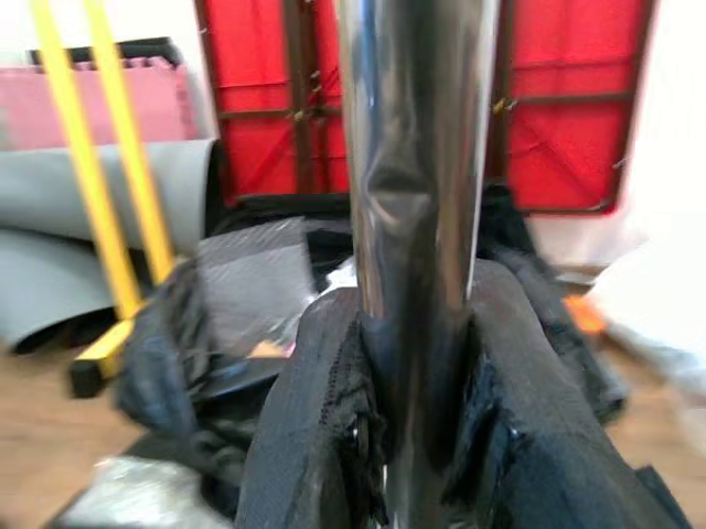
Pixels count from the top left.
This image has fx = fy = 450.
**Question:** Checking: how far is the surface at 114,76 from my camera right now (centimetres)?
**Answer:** Roughly 79.4 centimetres.

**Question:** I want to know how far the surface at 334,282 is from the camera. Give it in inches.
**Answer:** Approximately 25.5 inches.

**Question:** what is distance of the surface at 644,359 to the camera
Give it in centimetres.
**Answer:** Somewhere near 78.7 centimetres.

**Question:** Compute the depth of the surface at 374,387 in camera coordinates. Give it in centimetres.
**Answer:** The surface at 374,387 sits about 6.8 centimetres away.

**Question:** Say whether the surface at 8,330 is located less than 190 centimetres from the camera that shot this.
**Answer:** Yes.

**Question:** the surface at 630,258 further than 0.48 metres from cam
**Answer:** Yes.

